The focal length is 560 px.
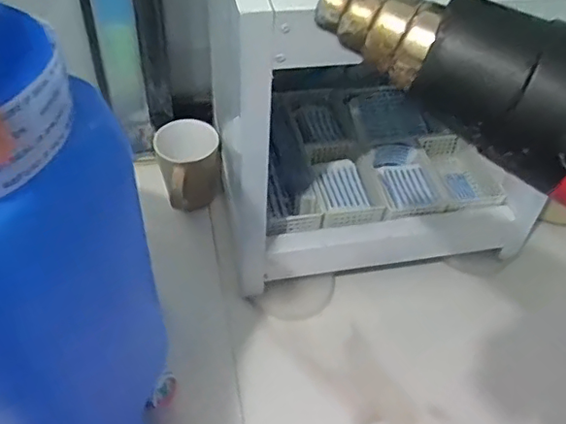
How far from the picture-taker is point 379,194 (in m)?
0.678

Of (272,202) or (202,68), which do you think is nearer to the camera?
(272,202)

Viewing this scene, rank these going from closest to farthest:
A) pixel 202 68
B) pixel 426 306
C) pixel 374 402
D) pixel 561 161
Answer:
pixel 561 161 < pixel 374 402 < pixel 426 306 < pixel 202 68

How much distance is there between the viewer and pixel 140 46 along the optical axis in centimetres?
68.5

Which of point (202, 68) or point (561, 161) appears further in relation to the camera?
point (202, 68)

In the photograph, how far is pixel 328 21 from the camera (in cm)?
24.6

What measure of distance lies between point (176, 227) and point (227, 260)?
0.320 feet

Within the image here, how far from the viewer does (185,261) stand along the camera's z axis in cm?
71.0

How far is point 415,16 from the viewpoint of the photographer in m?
0.229

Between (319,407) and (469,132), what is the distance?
1.419 feet

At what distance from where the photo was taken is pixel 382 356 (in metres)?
0.623

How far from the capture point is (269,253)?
604 millimetres

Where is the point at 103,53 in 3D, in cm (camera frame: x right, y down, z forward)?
(-22.5, -19.9, 69.1)

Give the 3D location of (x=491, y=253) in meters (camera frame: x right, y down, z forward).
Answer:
(0.260, 0.052, 0.693)

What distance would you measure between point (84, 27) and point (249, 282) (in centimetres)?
36.4

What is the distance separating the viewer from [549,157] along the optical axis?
20.8 centimetres

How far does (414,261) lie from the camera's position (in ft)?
2.184

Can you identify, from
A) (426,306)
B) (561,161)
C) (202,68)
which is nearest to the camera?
(561,161)

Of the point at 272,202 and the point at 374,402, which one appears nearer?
the point at 374,402

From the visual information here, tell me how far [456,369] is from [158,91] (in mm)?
505

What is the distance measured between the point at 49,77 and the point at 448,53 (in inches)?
6.72

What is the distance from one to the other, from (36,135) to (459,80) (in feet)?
0.591

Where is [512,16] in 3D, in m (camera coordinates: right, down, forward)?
(0.093, -0.080, 0.223)
